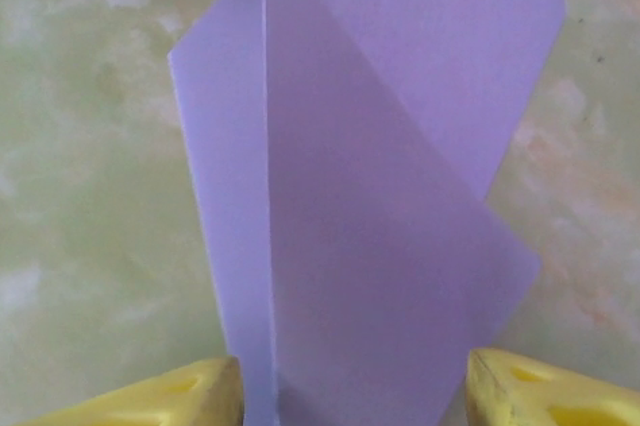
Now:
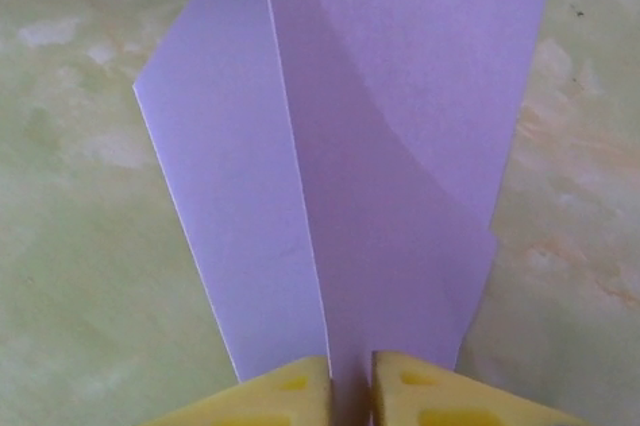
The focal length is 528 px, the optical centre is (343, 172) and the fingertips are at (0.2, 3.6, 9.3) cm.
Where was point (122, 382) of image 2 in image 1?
[154, 315]
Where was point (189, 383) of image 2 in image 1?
[211, 326]
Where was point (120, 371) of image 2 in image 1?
[154, 305]
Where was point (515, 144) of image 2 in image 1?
[521, 167]
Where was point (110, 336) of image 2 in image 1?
[148, 274]
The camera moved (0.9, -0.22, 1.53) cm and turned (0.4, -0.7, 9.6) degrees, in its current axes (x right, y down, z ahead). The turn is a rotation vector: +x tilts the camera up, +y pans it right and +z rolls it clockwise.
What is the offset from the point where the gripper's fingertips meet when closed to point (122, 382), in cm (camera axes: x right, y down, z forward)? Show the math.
Same point in image 1: (154, 315)
Lens distortion: small
With the camera's turn undone = (154, 315) rotated by (-0.4, 0.7, -9.6) degrees = (188, 347)
Disparity in x = 188 - 122 = 66 px
Pixels from centre = 188 - 343 = -155 px
Depth = (focal length × move right - pixels from centre × move ahead) / disparity = (528 × 0.9 - (-155) × 1.53) / 66 = (475.2 - (-237.15)) / 66 = 712.35 / 66 = 10.8 cm
Right of the camera = (x - centre x) × depth / focal length = (122 - 343) × 10.8 / 528 = -4.5 cm
Down from the camera = (y - centre y) × depth / focal length = (382 - 172) × 10.8 / 528 = 4.3 cm
From the fingertips = (right, down, depth) - fingertips = (-4.5, 4.3, 10.8) - (0.2, 3.6, 9.3) = (-4.7, 0.7, 1.5) cm
Is that point where the fingertips would close? maybe
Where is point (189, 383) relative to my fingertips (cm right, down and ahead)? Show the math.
Same point in image 1: (211, 326)
Lens distortion: small
With the camera's turn undone = (211, 326) rotated by (-0.4, 0.7, -9.6) degrees = (245, 349)
Disparity in x = 245 - 189 = 56 px
Pixels from centre = 245 - 343 = -98 px
Depth = (focal length × move right - pixels from centre × move ahead) / disparity = (528 × 0.9 - (-98) × 1.53) / 56 = (475.2 - (-149.94)) / 56 = 625.14 / 56 = 11.2 cm
Right of the camera = (x - centre x) × depth / focal length = (189 - 343) × 11.2 / 528 = -3.3 cm
Down from the camera = (y - centre y) × depth / focal length = (383 - 172) × 11.2 / 528 = 4.5 cm
From the fingertips = (right, down, depth) - fingertips = (-3.3, 4.5, 11.2) - (0.2, 3.6, 9.3) = (-3.5, 0.9, 1.9) cm
Is that point where the fingertips would close? maybe
